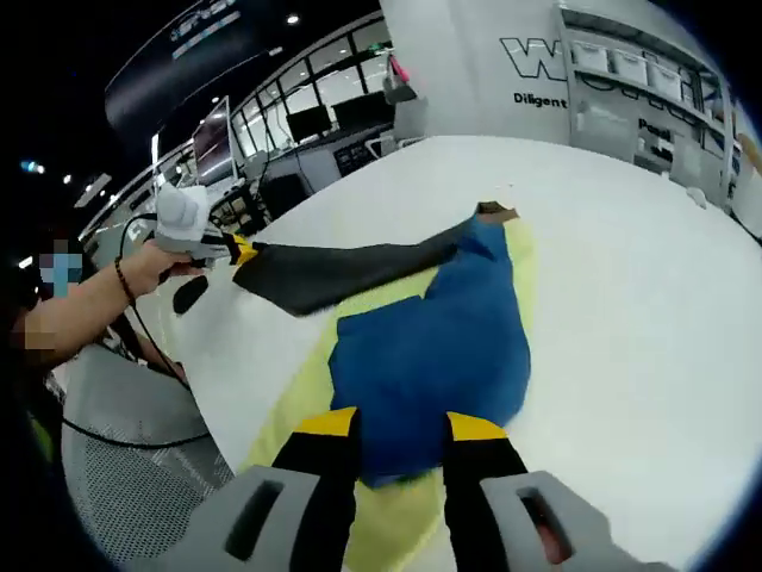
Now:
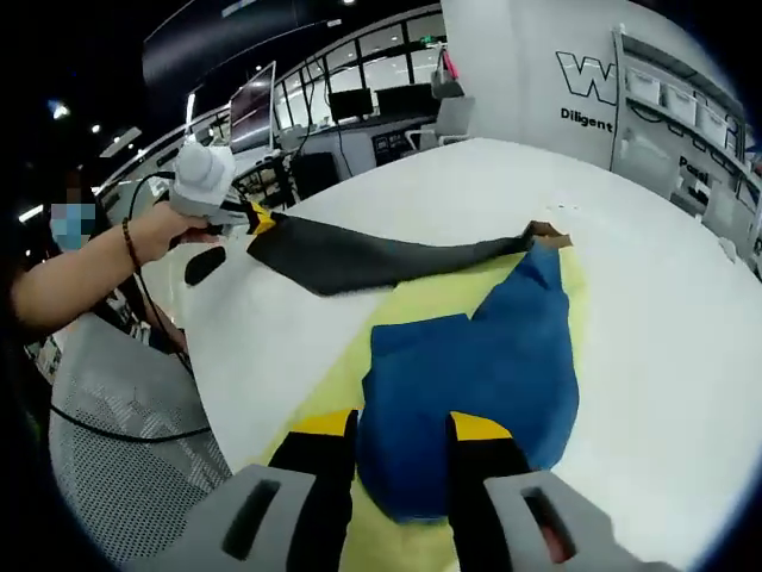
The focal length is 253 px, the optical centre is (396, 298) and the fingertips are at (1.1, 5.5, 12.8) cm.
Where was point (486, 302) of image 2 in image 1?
[435, 280]
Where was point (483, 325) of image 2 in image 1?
[434, 302]
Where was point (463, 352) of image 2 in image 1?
[415, 326]
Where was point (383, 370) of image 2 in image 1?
[345, 351]
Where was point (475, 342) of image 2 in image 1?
[427, 317]
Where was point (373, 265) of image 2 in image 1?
[344, 277]
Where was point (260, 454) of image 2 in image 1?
[250, 450]
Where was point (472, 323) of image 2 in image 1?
[424, 301]
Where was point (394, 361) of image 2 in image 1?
[354, 343]
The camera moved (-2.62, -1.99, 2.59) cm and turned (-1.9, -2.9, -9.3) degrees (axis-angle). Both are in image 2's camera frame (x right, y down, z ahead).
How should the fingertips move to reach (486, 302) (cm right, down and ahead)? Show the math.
Match in image 1: (435, 280)
Lens distortion: too large to triangulate
Estimated depth: about 21.9 cm
Right of the camera: about 8.2 cm
Down from the camera: about 0.3 cm
Offset = (right, down, depth) - fingertips = (8.2, 0.3, 21.9) - (1.1, 5.5, 12.8) = (7.1, -5.2, 9.1) cm
Between the fingers? no
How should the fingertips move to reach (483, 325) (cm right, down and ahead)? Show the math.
Match in image 1: (434, 302)
Lens distortion: too large to triangulate
Estimated depth: about 19.6 cm
Right of the camera: about 7.1 cm
Down from the camera: about 2.2 cm
Offset = (right, down, depth) - fingertips = (7.1, 2.2, 19.6) - (1.1, 5.5, 12.8) = (6.0, -3.3, 6.8) cm
Between the fingers? no
